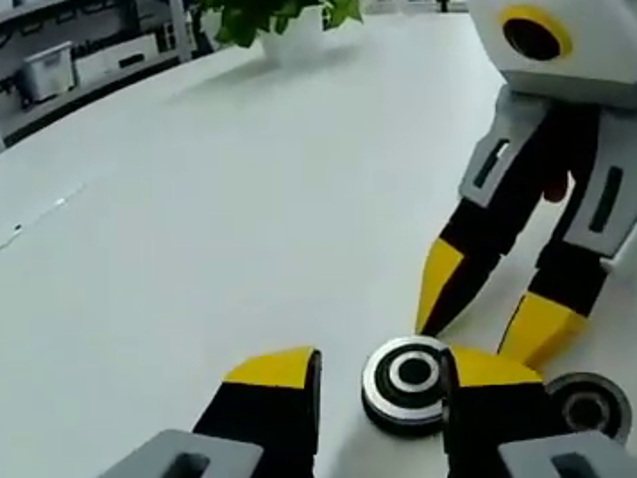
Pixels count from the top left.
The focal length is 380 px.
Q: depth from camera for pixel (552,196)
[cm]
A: About 17.4 cm
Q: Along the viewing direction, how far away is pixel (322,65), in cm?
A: About 71.6 cm
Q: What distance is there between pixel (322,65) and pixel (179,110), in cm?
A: About 30.6 cm
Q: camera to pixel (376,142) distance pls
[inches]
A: About 14.5 in
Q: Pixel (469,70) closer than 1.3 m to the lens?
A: Yes
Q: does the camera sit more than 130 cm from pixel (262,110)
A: No
